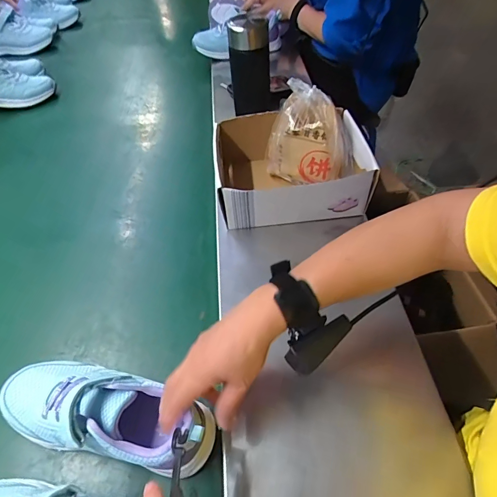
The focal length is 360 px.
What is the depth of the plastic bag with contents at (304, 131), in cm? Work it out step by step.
Edge pixels: (297, 78), (297, 184)
Real size: about 17.2 cm
Size in the image = 184 - 78 = 106 px
Depth = focal length * real size / size in the image = 360 * 17.2 / 106 = 58.4 cm
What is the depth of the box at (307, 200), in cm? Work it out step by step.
Edge pixels: (214, 168), (378, 168)
Real size: about 27.0 cm
Size in the image = 378 - 214 = 164 px
Depth = focal length * real size / size in the image = 360 * 27.0 / 164 = 59.3 cm
